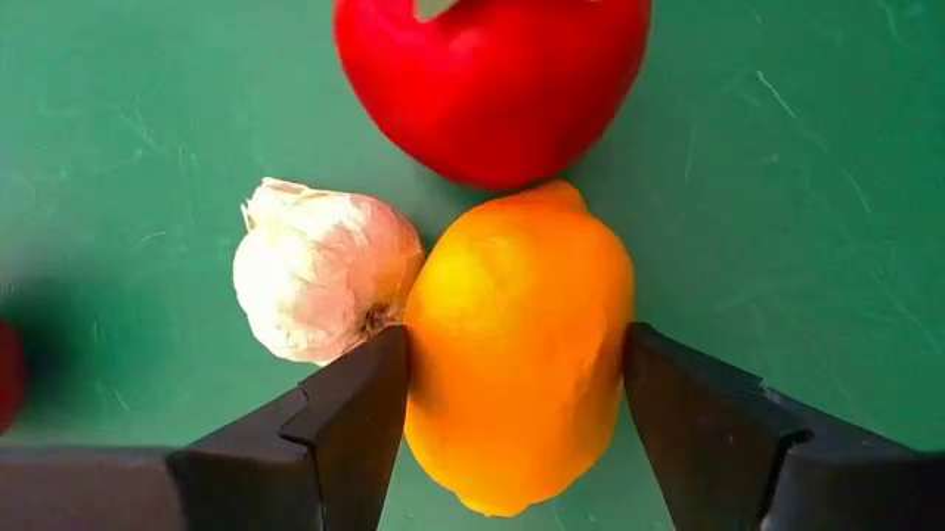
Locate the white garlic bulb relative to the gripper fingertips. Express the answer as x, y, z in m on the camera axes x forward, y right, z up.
(-0.002, -0.042, 0.030)

